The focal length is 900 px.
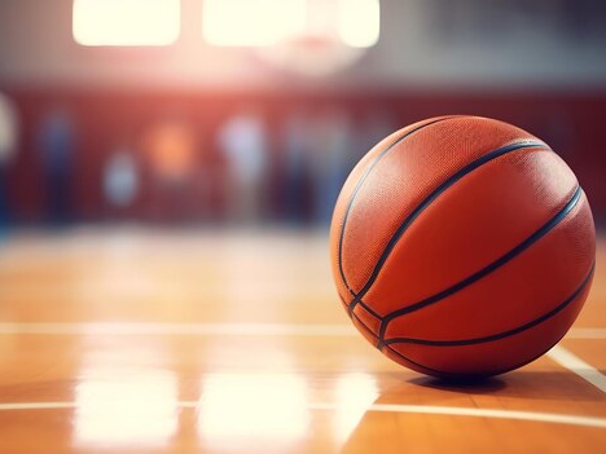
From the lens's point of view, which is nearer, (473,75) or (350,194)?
(350,194)

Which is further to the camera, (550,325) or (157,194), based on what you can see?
(157,194)

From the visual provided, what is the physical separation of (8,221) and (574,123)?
7652 mm

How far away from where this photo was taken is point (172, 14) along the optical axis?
11652mm

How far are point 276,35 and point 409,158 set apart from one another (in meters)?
9.90

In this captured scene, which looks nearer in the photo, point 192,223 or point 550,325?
point 550,325

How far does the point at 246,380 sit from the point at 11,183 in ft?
36.3

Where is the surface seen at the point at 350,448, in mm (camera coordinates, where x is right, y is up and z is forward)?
(78, -367, 1487)

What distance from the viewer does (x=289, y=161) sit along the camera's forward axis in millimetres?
12710

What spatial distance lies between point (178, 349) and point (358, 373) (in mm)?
601

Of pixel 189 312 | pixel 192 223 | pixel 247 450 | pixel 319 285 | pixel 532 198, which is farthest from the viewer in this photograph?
pixel 192 223

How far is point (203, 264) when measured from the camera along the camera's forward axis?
5539mm

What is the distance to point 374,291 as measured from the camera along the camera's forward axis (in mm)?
1919

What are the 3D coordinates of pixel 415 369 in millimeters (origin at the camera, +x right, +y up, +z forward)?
(251, -320, 2016)

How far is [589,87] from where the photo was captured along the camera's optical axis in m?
12.1

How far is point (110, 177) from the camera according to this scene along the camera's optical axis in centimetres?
1249

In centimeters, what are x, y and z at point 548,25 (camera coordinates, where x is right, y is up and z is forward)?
(323, 266, 1182)

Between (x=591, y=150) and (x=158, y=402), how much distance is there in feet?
37.8

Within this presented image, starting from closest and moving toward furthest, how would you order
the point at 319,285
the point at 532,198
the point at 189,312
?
1. the point at 532,198
2. the point at 189,312
3. the point at 319,285

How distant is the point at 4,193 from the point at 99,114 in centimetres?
169

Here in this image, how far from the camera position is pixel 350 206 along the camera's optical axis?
79.8 inches

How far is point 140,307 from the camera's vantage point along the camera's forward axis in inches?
138

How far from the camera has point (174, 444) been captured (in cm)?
151
